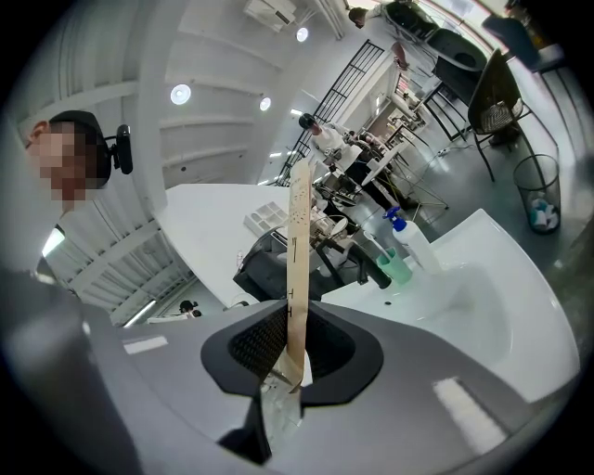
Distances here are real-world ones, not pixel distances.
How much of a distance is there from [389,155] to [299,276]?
1.355 m

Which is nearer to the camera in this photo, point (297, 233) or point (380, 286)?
point (297, 233)

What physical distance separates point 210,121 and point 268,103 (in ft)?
7.083

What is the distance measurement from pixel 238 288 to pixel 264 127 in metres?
5.614

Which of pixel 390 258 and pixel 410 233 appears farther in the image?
pixel 390 258

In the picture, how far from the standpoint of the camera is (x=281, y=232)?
1657 millimetres

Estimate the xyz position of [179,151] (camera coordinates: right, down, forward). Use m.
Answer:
(-3.499, -2.368, 3.046)

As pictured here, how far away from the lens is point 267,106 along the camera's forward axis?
154.74 inches

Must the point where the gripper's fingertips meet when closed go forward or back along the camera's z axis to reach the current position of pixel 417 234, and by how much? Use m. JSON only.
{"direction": "forward", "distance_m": 0.133}

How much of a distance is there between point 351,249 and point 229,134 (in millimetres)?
5417

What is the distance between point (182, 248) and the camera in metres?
1.427

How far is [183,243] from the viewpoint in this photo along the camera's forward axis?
1.489 metres

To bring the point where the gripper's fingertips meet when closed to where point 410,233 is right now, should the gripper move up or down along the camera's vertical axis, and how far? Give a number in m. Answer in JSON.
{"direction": "up", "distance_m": 0.050}

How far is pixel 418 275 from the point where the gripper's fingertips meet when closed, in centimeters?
38.7

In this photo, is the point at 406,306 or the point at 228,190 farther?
the point at 228,190

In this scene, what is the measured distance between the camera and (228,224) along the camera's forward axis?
2.615 m

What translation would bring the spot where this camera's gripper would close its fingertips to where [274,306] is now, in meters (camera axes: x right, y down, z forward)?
(-0.011, 0.002, -0.011)

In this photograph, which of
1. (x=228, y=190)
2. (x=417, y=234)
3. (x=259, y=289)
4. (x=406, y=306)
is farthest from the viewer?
(x=228, y=190)

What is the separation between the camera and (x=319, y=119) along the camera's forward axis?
4423 mm

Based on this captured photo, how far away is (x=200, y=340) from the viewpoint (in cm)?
4.9

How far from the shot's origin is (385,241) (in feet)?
4.573

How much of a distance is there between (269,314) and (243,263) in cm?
142.6

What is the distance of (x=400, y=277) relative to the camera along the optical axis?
31.8 cm

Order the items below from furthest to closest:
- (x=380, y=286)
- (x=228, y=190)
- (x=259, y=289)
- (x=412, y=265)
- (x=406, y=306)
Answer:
(x=228, y=190)
(x=259, y=289)
(x=380, y=286)
(x=412, y=265)
(x=406, y=306)

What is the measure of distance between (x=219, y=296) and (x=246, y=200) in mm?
2533

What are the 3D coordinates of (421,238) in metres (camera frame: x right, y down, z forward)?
(0.260, 0.015, 0.239)

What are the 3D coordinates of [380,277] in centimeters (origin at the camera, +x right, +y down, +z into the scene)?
(24.6, 13.8, 37.5)
